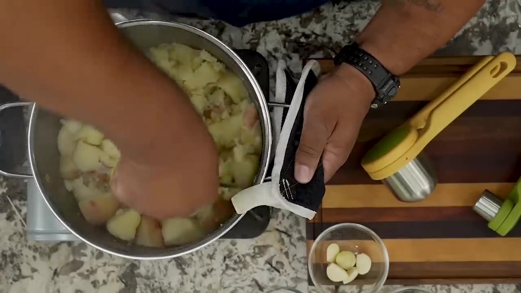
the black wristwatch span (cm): 8.1
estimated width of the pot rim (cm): 26.8
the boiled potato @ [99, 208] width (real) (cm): 4.7
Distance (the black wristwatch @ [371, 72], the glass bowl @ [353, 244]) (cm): 22.5
